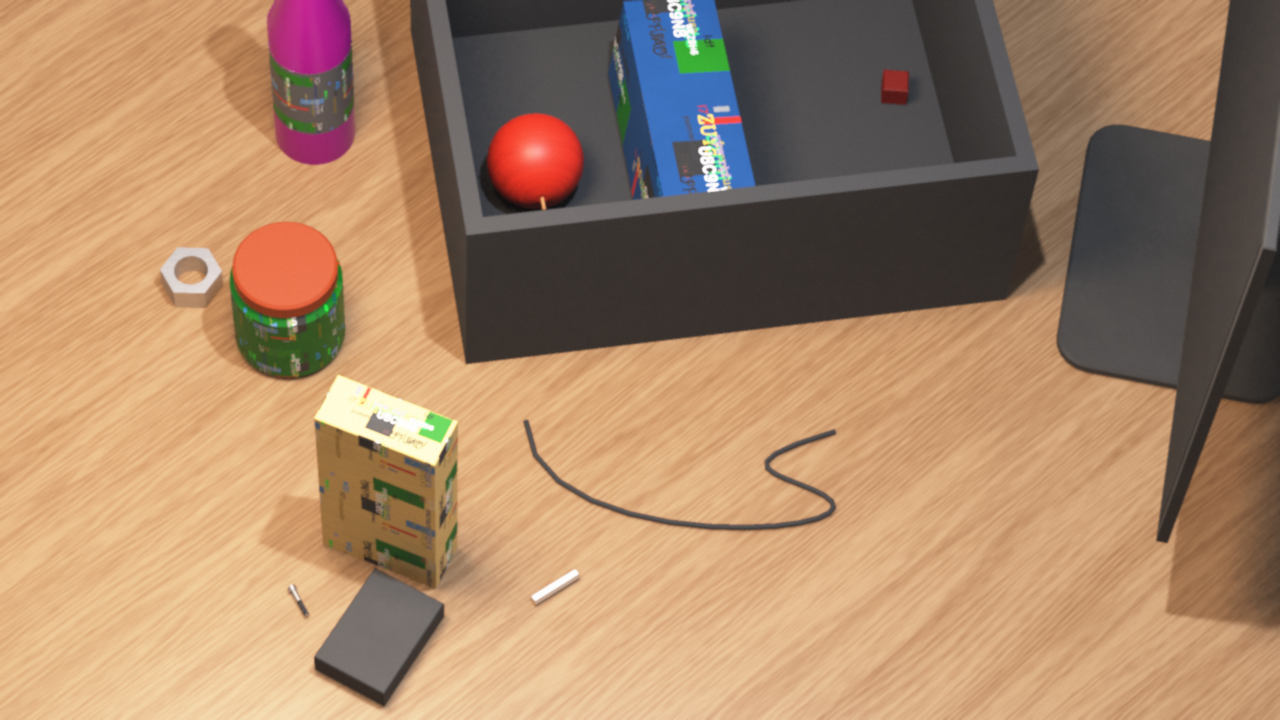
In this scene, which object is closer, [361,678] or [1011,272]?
[361,678]

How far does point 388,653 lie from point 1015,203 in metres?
0.539

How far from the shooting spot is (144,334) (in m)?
2.499

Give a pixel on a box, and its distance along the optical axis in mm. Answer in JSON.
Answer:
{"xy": [676, 100], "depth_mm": 2511}

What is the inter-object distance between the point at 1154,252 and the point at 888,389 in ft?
0.763

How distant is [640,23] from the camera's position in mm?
2543

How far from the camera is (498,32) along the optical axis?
264.8 cm

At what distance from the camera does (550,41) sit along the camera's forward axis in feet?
8.684

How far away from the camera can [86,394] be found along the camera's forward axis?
2.471 meters

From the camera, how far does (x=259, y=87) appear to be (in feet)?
8.582

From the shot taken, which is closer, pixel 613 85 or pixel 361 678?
pixel 361 678

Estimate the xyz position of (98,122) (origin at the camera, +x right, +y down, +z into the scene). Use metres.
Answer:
(-0.405, -0.177, 2.593)

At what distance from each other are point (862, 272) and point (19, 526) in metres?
0.621

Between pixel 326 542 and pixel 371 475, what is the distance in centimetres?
12.8

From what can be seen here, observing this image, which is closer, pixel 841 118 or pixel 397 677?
pixel 397 677

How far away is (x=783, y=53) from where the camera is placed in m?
2.651

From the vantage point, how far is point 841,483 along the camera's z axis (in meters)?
2.462

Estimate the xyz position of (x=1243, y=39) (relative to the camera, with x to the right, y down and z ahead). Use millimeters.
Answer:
(417, -221, 2398)
